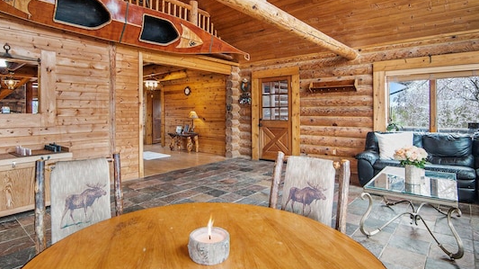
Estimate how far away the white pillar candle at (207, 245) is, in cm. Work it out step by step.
Edges: (187, 246), (229, 246)
Real size ~ 14.6 cm
Apparent size = 229 - 187 = 42 px
Focal length ~ 260 px
Distance from the camera = focal length * real size / apparent size = 260 * 14.6 / 42 = 90.4 cm
